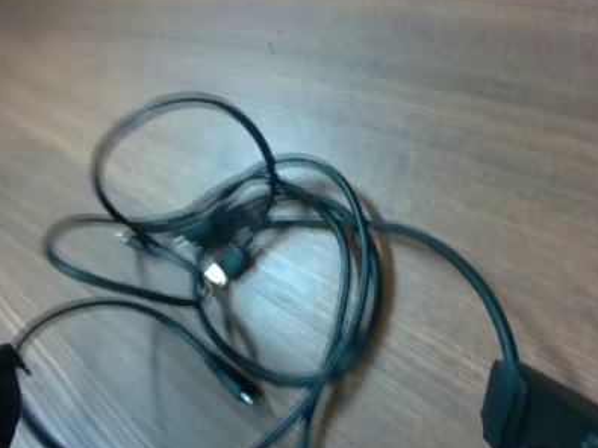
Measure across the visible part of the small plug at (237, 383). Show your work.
Physical size ≈ 3.7 cm
Endpoints: (212, 358), (256, 402)
Size in the image = √((256 - 212)² + (402 - 358)²) = 62 px
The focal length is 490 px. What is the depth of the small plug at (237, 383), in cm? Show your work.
Depth = focal length · physical size / size in the image = 490 · 3.7 / 62 = 29.2 cm
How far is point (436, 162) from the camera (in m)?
0.288
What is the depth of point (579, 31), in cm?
28.0
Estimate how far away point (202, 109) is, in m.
0.402
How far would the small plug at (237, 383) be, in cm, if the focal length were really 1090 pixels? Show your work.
Depth = focal length · physical size / size in the image = 1090 · 3.7 / 62 = 65.0 cm
